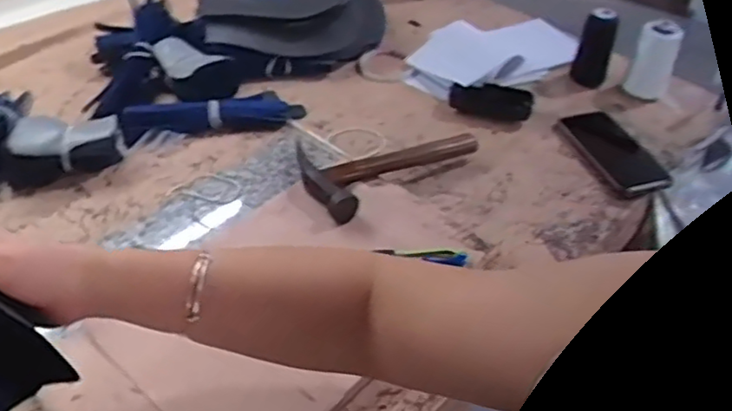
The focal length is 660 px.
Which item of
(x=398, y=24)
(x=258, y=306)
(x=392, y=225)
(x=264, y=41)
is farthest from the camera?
(x=398, y=24)

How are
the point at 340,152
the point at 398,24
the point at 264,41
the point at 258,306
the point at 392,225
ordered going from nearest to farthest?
the point at 258,306
the point at 392,225
the point at 340,152
the point at 264,41
the point at 398,24

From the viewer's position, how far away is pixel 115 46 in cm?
88.9

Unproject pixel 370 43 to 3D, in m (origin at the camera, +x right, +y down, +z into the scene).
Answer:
(0.007, -0.239, 0.976)

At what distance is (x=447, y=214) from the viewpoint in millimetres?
722

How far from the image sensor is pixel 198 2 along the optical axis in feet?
3.183

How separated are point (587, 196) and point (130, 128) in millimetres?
551

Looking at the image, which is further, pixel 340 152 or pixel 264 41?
pixel 264 41

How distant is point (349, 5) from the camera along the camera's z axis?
938mm

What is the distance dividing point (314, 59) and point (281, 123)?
0.126 metres

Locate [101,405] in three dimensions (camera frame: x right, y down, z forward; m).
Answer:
(-0.208, 0.157, 0.518)

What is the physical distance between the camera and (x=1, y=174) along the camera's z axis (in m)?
0.724

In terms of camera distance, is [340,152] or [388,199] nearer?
[388,199]

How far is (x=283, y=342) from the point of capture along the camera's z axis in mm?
468

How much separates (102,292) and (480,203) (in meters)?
0.449

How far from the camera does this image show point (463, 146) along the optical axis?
31.25 inches

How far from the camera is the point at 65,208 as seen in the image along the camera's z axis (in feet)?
2.345

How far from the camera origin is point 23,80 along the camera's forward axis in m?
0.889

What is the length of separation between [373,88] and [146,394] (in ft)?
1.771

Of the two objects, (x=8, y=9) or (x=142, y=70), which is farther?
(x=8, y=9)

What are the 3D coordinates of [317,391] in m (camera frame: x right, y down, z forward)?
(-0.039, 0.151, 0.536)

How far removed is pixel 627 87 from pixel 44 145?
2.531ft

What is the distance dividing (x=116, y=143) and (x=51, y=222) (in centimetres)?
13.0
